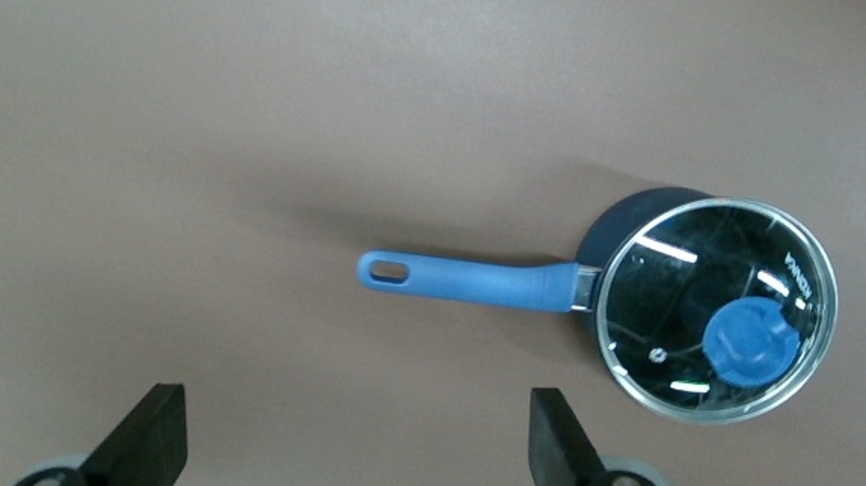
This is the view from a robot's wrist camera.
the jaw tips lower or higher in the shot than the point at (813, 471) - higher
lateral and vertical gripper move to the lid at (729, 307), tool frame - 0.225 meters right; 0.040 meters down
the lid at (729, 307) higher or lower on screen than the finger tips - higher
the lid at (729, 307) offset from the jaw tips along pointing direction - 0.208 meters
